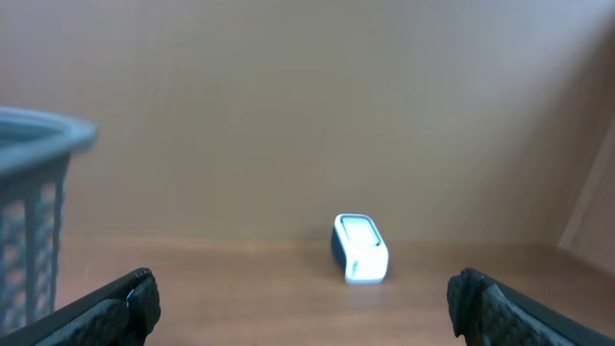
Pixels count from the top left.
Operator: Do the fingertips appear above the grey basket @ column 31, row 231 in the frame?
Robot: No.
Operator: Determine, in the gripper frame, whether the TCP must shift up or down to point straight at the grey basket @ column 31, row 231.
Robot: It's down.
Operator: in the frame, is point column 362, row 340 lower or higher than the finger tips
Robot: Point column 362, row 340 is lower in the frame.
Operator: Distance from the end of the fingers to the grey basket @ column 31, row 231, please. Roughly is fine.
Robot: 24 cm, roughly.
